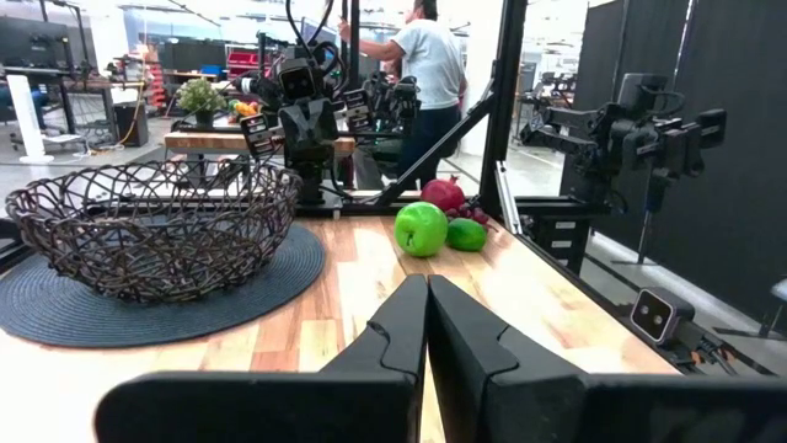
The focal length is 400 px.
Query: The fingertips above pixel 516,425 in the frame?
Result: Yes.
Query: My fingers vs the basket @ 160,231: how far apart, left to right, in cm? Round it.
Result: Left by 24 cm.
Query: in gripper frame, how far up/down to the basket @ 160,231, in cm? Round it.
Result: Down by 8 cm.
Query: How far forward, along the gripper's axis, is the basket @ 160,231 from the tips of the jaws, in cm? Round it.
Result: 25 cm.
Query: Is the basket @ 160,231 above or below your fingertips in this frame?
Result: Above.
